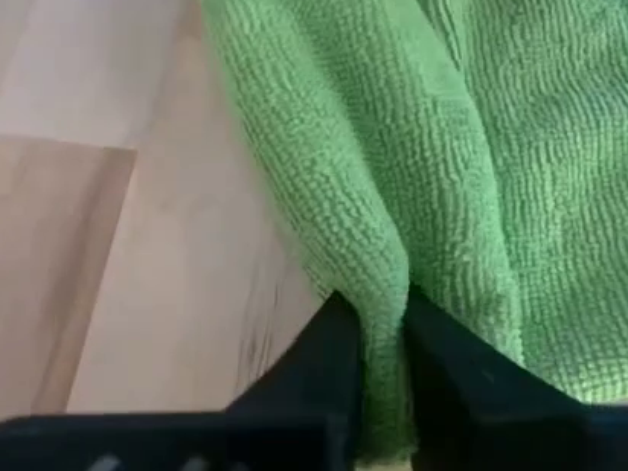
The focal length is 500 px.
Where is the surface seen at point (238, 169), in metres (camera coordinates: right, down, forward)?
(-0.019, -0.017, 0.126)

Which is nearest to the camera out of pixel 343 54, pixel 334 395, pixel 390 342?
pixel 334 395

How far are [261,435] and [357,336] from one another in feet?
0.157

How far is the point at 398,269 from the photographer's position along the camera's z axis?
0.319 feet

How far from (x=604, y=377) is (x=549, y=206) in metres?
0.039

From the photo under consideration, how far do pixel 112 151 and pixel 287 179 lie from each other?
0.177 feet

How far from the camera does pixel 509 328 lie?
0.335ft

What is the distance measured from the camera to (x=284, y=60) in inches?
4.31

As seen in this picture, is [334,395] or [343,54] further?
[343,54]

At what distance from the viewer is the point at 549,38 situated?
121 mm

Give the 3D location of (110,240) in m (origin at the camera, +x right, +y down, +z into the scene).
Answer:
(-0.051, 0.001, 0.124)

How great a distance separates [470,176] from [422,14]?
45 millimetres

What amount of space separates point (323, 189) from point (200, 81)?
0.055 meters

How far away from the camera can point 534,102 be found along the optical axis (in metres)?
0.119

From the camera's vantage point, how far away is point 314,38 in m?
0.113

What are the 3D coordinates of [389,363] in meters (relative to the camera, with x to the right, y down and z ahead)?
(0.013, 0.023, 0.087)

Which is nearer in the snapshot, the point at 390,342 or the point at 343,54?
the point at 390,342

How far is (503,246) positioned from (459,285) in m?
0.016

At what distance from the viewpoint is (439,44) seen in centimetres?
11.7

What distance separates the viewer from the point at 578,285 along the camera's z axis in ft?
0.360

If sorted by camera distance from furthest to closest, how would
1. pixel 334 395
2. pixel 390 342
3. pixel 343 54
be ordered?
pixel 343 54
pixel 390 342
pixel 334 395

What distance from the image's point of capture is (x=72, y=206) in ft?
0.413
